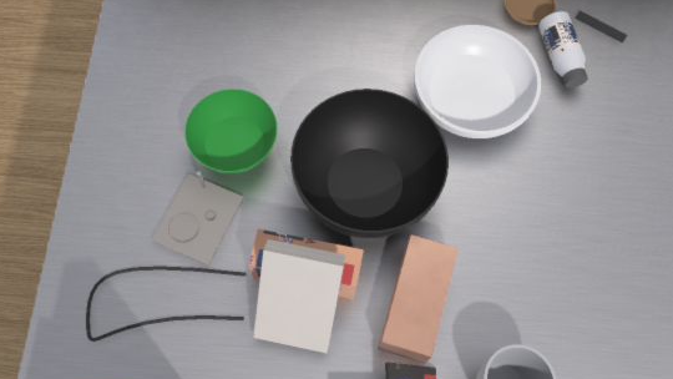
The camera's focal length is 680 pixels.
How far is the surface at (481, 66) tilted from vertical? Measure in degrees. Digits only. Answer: 90
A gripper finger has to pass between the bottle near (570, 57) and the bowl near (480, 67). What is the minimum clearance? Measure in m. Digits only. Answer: 0.037
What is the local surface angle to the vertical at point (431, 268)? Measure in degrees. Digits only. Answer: 90
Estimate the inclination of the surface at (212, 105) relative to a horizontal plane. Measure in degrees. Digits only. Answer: 68
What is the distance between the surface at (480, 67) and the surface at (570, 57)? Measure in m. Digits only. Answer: 0.118
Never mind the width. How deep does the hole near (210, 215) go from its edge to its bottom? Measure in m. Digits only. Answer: 0.005
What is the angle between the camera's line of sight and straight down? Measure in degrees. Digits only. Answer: 22
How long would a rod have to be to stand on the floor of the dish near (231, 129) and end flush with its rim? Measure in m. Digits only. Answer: 0.041
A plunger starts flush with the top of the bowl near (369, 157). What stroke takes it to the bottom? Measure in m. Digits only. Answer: 0.077
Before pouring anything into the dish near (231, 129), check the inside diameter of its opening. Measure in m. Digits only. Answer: 0.116
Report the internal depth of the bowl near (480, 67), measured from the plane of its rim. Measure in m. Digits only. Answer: 0.036
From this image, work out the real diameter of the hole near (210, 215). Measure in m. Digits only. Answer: 0.015
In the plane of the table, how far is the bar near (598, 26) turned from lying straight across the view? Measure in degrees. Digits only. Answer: 34
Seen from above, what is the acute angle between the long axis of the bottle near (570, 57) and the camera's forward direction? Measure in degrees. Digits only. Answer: 16
